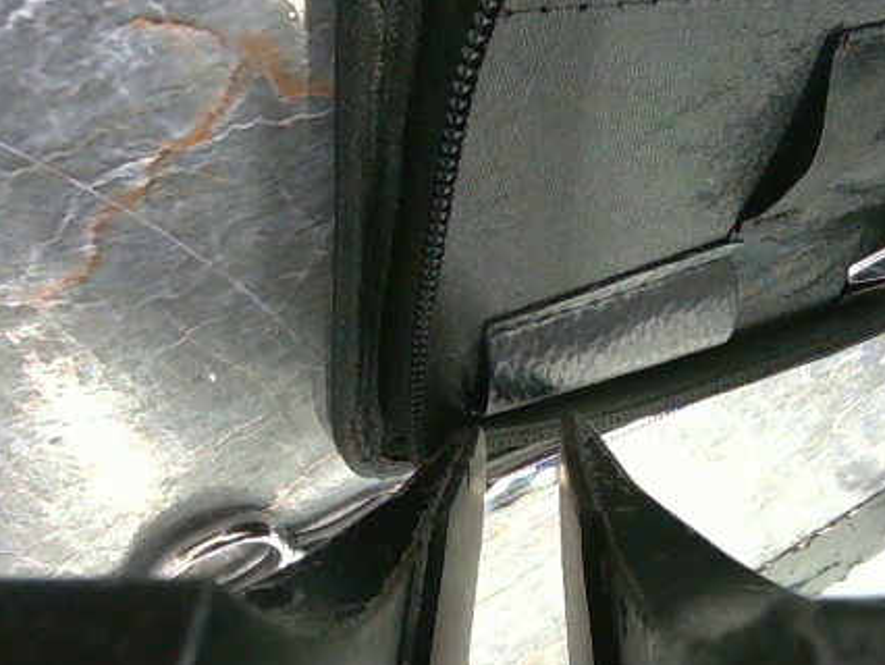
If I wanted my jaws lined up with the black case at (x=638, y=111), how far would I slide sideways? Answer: 1.8 cm right
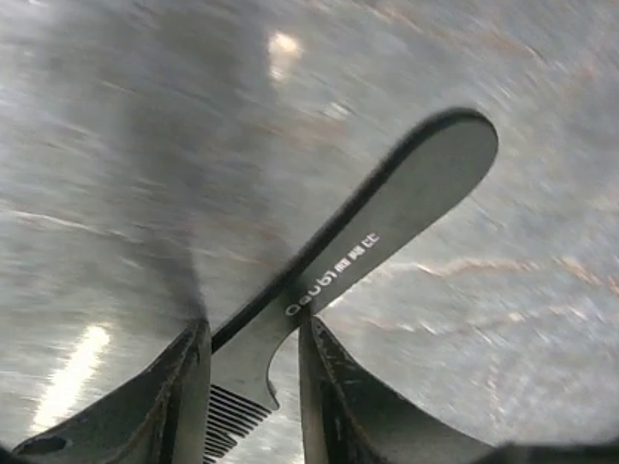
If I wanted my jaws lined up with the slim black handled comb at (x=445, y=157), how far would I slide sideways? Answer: 4.4 cm right
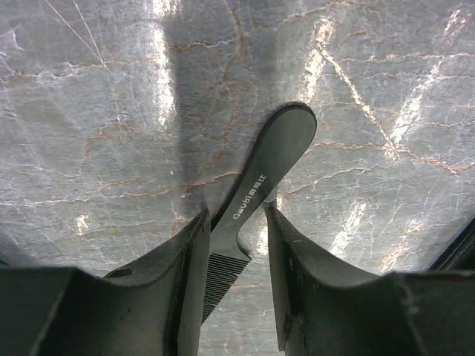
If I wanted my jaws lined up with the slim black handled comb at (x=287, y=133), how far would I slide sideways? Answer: 2.0 cm right
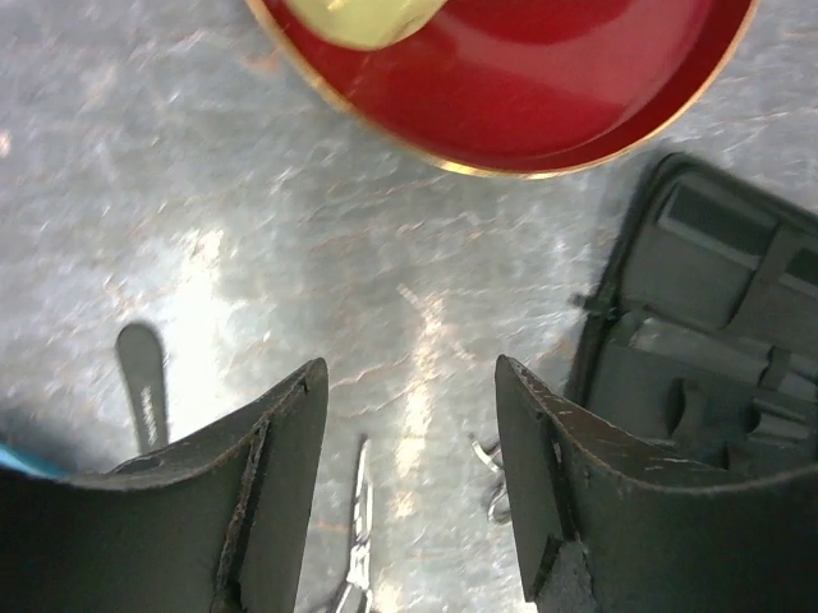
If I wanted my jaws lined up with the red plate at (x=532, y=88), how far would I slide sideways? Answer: 6.7 cm right
